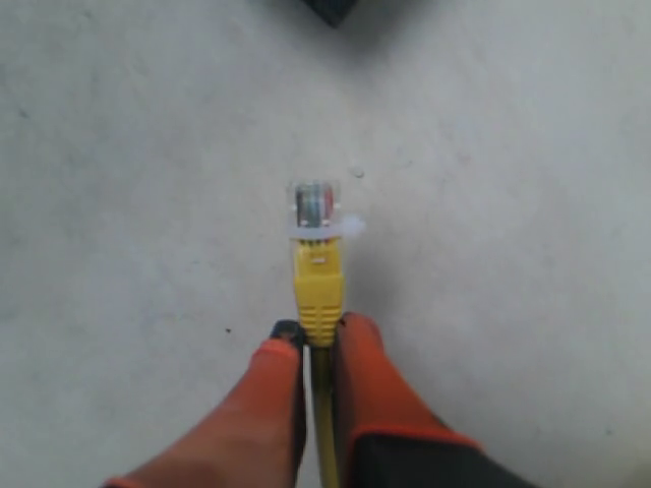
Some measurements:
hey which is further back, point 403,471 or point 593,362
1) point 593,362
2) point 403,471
1)
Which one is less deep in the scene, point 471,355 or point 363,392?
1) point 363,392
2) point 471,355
1)
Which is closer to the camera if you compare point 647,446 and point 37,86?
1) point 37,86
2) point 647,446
1)
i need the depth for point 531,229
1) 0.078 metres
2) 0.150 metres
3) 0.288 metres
2)
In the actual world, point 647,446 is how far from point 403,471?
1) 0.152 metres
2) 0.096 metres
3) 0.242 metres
1)
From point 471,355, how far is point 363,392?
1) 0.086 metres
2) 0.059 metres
1)
